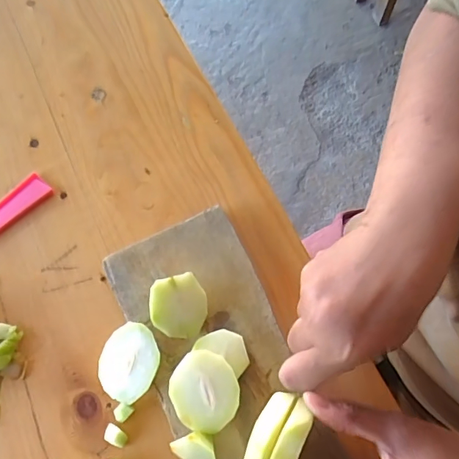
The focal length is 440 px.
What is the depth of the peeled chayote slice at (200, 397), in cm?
29.5
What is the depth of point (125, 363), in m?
0.316
